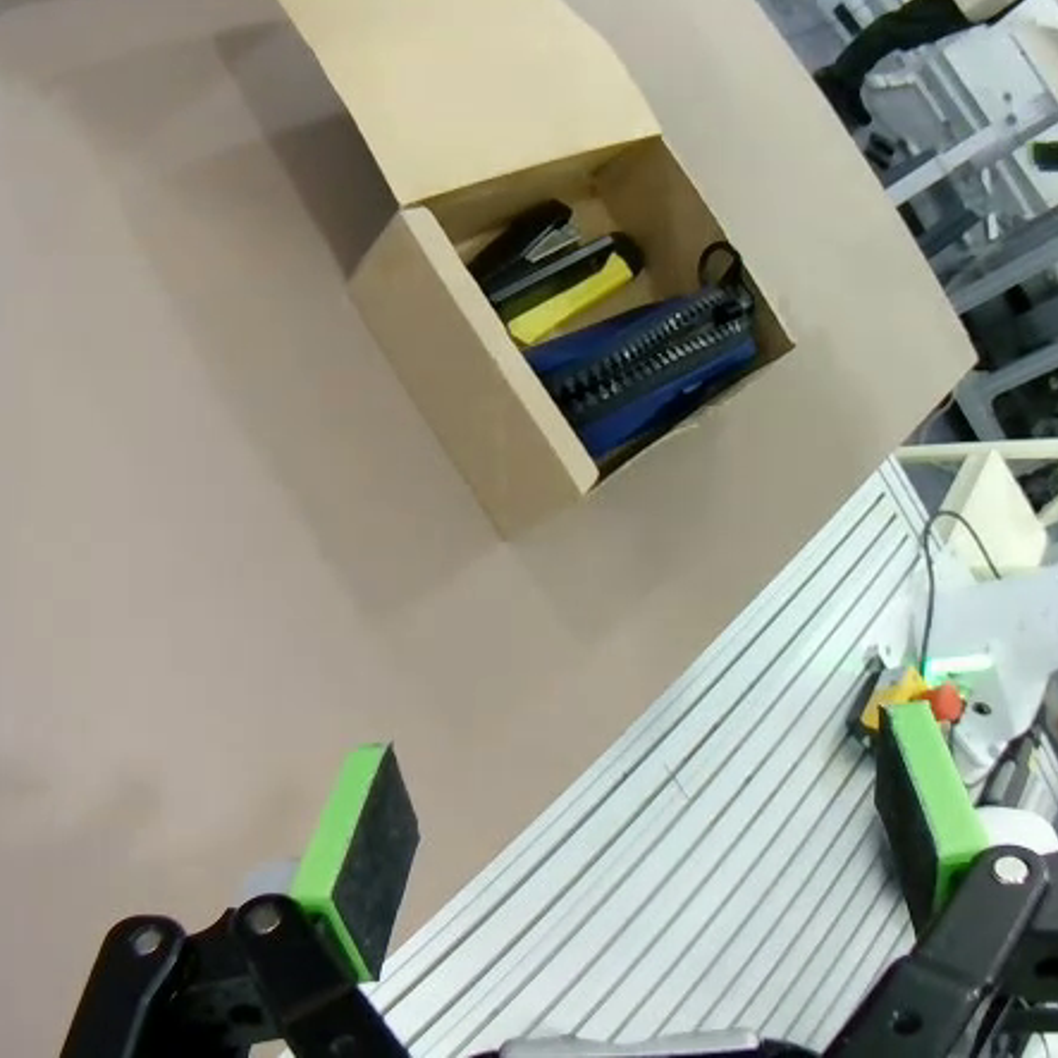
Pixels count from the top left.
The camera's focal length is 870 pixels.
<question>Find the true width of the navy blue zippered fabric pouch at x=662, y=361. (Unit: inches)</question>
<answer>The real width of the navy blue zippered fabric pouch at x=662, y=361 is roughly 2.9 in.</answer>
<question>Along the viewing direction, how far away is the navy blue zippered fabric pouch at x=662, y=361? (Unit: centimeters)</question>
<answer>The navy blue zippered fabric pouch at x=662, y=361 has a depth from the camera of 49.6 cm.</answer>
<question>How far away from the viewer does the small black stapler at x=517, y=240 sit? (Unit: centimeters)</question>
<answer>In this image, the depth of the small black stapler at x=517, y=240 is roughly 56.1 cm.</answer>
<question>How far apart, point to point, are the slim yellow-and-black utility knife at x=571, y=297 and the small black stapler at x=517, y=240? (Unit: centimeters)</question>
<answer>A string stretched from the slim yellow-and-black utility knife at x=571, y=297 to the small black stapler at x=517, y=240 would measure 5.5 cm.</answer>
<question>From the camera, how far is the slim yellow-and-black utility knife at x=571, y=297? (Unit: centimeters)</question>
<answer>The camera sees the slim yellow-and-black utility knife at x=571, y=297 at a depth of 58.4 cm.</answer>
